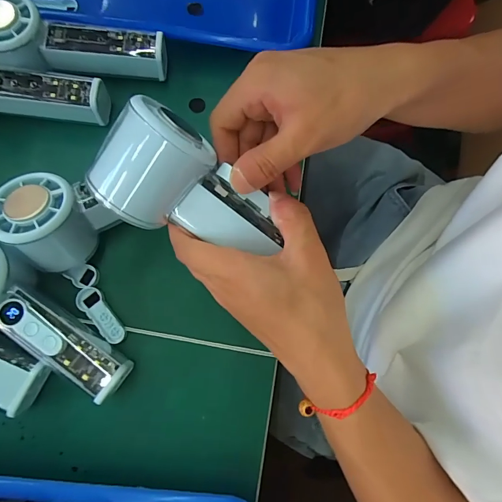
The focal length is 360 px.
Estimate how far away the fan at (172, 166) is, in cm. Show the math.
Opposite edges: (111, 127), (279, 251)
Physical size ~ 13.1 cm
Size in the image = sqrt((279 - 111)**2 + (251 - 127)**2) = 209 px
Depth = focal length * physical size / size in the image = 360 * 13.1 / 209 = 22.6 cm
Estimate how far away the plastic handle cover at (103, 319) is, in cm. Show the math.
Opposite edges: (80, 289), (122, 341)
Physical size ~ 5.3 cm
Size in the image = sqrt((122 - 80)**2 + (341 - 289)**2) = 67 px
Depth = focal length * physical size / size in the image = 360 * 5.3 / 67 = 28.5 cm
